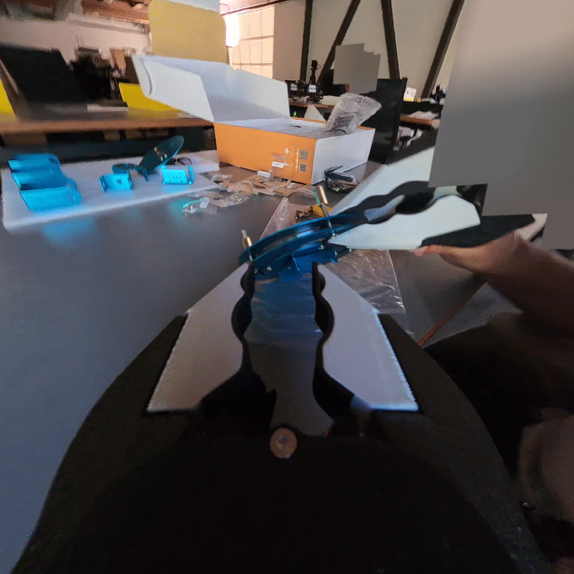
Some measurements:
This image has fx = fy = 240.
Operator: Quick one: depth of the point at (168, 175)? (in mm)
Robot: 457 mm
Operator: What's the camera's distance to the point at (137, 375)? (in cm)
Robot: 7.0 cm
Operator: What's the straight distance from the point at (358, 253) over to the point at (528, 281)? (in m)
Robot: 0.176 m
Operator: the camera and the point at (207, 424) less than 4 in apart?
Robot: yes
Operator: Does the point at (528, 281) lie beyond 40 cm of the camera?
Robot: no
